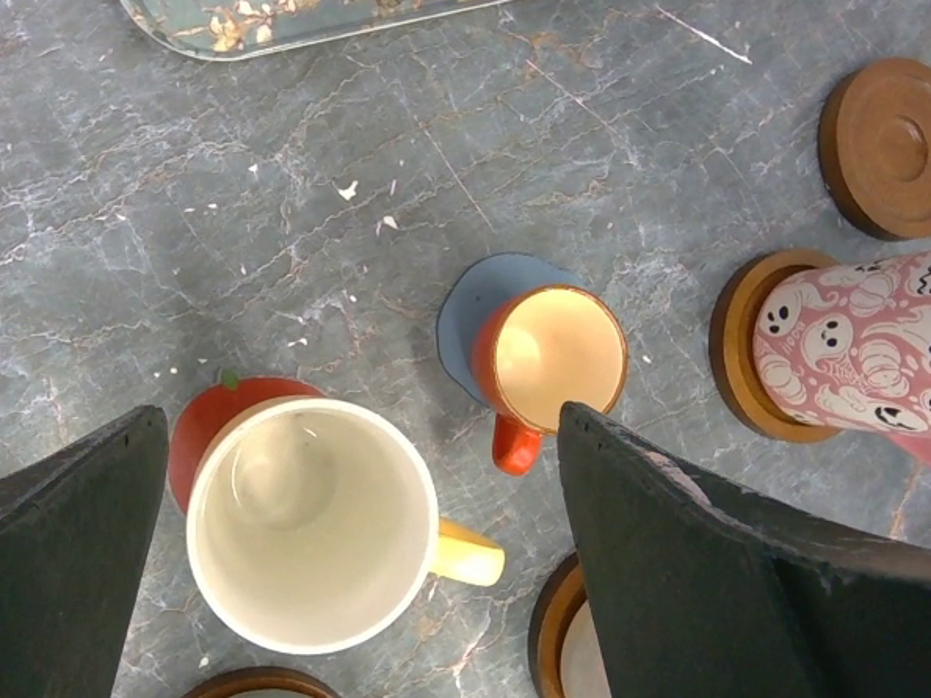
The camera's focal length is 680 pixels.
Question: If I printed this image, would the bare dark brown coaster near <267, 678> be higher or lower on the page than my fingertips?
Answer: The bare dark brown coaster near <267, 678> is lower in the image.

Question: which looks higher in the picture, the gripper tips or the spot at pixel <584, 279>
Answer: The spot at pixel <584, 279> is higher in the picture.

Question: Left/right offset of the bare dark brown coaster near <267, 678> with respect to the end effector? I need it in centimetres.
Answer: From here, 4.3cm left.

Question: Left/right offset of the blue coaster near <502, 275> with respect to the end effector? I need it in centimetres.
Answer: From here, 7.1cm right.

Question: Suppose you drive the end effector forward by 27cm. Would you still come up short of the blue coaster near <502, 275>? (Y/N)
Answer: N.

